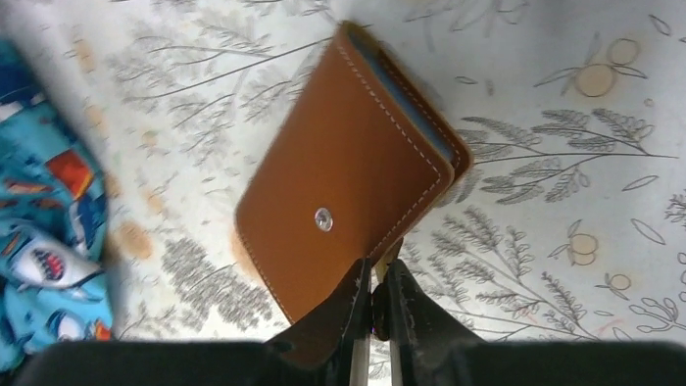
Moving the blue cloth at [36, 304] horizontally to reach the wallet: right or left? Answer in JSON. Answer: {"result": "right"}
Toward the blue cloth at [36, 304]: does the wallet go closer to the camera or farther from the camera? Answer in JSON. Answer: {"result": "farther"}
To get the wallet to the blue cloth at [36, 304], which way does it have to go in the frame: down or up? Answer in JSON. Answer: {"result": "down"}
